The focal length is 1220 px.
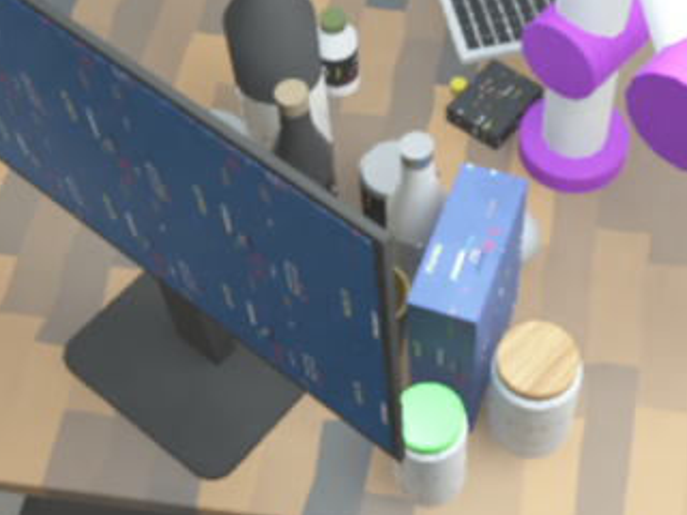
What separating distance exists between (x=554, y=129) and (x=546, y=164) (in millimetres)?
41

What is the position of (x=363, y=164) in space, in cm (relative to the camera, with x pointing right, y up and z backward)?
(2.1, 9.2, -120.4)

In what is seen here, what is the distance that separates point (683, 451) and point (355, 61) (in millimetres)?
553

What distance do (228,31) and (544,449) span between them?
48.5 centimetres

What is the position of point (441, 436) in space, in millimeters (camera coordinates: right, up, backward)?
(82, -148, -1023)

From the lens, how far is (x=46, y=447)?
46.95 inches

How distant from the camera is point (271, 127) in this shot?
1.225m

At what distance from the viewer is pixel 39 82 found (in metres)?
0.937

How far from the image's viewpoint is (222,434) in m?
1.174

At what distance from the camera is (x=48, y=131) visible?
101.1 cm

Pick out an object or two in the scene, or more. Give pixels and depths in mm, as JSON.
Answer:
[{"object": "jar", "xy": [432, 447], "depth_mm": 1020}, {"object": "monitor", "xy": [157, 211], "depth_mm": 961}]

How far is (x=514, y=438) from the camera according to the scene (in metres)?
1.113

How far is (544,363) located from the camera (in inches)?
41.22

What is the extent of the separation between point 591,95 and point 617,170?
5.08 inches

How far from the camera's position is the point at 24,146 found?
1.090 metres
